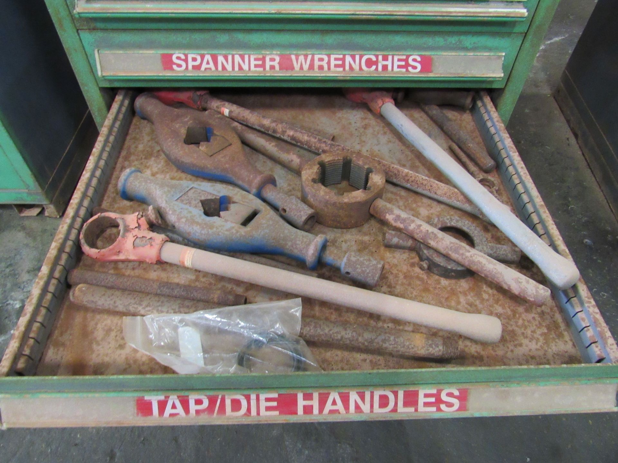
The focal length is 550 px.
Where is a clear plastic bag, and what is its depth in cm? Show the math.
Position in the image: (226, 338)
Edges: (124, 336), (304, 342)
Size in pixels = √((304 − 124)² + (342 − 336)²) = 180 px
Physical size ≈ 22.1 cm
Distance from the camera = focal length × physical size ÷ size in pixels = 550 × 22.1 ÷ 180 = 67.5 cm
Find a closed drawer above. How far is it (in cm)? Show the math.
Position in the image: (300, 58)
Edges: (89, 58), (513, 58)
Size in pixels = 513 − 89 = 424 px
Physical size ≈ 67.9 cm
Distance from the camera = focal length × physical size ÷ size in pixels = 550 × 67.9 ÷ 424 = 88.1 cm
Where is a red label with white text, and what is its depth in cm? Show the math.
Position in the image: (303, 403)
Edges: (135, 406), (466, 399)
Size in pixels = √((466 − 135)² + (406 − 399)²) = 331 px
Physical size ≈ 38.2 cm
Distance from the camera = focal length × physical size ÷ size in pixels = 550 × 38.2 ÷ 331 = 63.5 cm
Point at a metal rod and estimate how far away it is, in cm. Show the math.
Position in the image: (306, 328)
Edges: (71, 294), (458, 352)
Size in pixels = √((458 − 71)² + (352 − 294)²) = 391 px
Physical size ≈ 47.9 cm
Distance from the camera = focal length × physical size ÷ size in pixels = 550 × 47.9 ÷ 391 = 67.4 cm
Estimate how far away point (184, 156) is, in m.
0.851
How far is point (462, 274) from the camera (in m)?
0.739
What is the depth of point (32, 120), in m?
1.152
